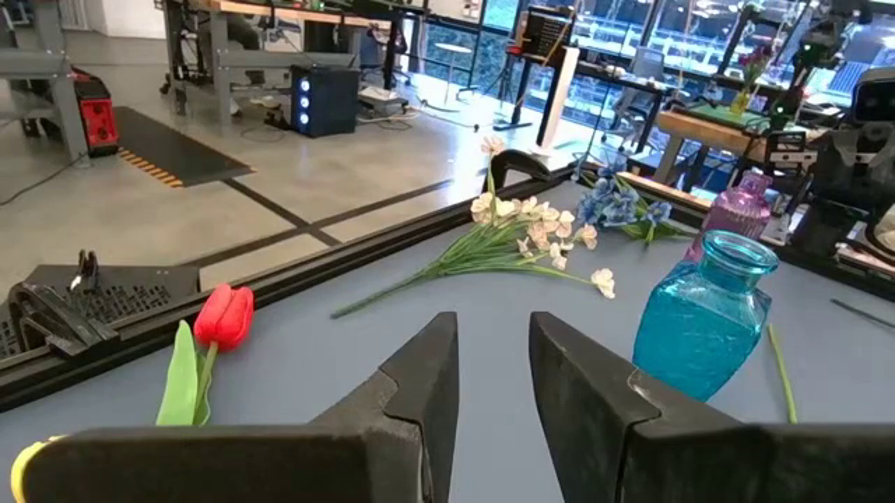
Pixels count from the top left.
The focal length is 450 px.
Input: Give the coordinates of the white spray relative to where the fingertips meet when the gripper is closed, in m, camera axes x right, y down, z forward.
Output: (0.073, -0.049, 0.409)
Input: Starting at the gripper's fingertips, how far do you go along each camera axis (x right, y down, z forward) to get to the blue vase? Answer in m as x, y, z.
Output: (0.150, 0.028, 0.181)
